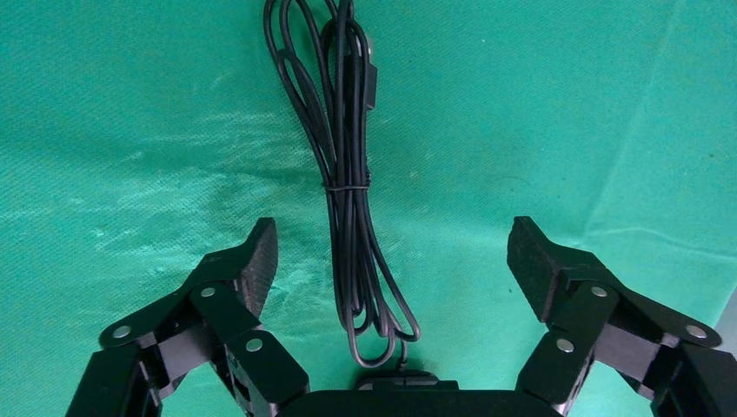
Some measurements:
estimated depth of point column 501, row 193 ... 20.0 cm.
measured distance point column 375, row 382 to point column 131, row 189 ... 15.5 cm.
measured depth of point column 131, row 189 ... 15.2 cm.
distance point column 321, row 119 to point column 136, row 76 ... 7.0 cm.
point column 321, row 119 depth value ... 15.2 cm.
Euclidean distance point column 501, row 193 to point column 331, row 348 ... 12.3 cm.
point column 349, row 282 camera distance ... 17.0 cm.
